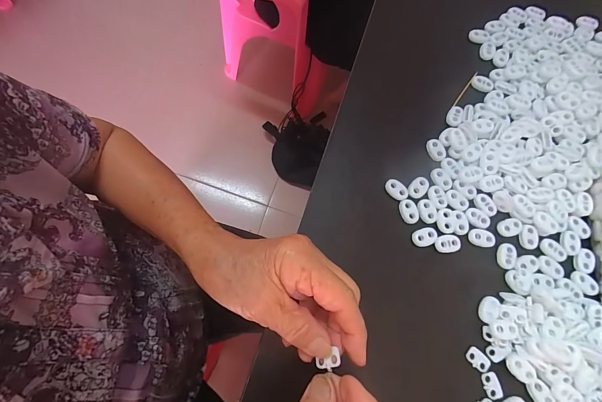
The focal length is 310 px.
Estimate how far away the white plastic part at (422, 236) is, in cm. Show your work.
Endpoints: (411, 236), (437, 236)
Actual size ≈ 2.4 cm
Size in pixels = 437 - 411 = 26 px
Distance = focal length · actual size / size in pixels = 310 · 2.4 / 26 = 28.6 cm
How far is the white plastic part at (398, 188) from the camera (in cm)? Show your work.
Endpoints: (386, 181), (406, 198)
Actual size ≈ 2.5 cm
Size in pixels = √((406 - 386)² + (198 - 181)²) = 26 px
Distance = focal length · actual size / size in pixels = 310 · 2.5 / 26 = 29.8 cm
